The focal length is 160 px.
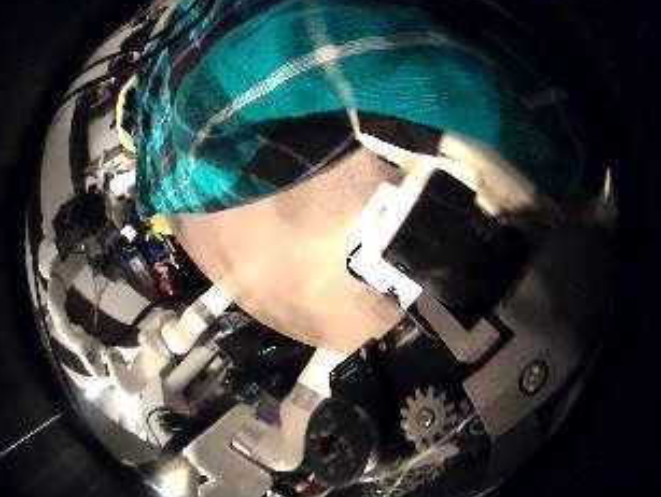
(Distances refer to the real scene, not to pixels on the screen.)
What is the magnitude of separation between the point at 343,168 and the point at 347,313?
0.111 metres

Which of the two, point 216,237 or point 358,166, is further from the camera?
point 216,237

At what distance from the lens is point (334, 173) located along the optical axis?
0.221 feet

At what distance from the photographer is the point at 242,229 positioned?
134mm

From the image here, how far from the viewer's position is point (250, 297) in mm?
257

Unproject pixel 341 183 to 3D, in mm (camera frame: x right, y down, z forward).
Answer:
(5, -29, 69)

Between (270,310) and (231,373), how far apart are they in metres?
0.331

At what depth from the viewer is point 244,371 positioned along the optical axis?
1.190ft

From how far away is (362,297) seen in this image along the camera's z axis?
0.362 feet

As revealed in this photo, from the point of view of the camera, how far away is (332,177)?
0.226ft

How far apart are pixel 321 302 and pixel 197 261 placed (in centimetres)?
44.1

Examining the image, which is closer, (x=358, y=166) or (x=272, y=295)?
(x=358, y=166)

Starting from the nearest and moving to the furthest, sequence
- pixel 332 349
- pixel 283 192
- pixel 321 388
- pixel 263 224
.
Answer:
1. pixel 283 192
2. pixel 263 224
3. pixel 332 349
4. pixel 321 388

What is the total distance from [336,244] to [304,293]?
7.5 centimetres

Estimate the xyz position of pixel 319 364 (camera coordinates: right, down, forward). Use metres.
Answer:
(-0.020, 0.241, 0.294)

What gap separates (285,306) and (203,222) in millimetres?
158

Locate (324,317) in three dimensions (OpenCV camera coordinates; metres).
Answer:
(-0.006, 0.070, 0.158)

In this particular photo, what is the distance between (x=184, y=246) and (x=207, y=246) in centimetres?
28.6

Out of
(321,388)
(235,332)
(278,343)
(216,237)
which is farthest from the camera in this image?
(235,332)

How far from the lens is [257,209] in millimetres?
108

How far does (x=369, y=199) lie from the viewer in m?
0.067

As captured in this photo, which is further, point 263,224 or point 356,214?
point 263,224

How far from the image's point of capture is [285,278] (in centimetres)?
14.7
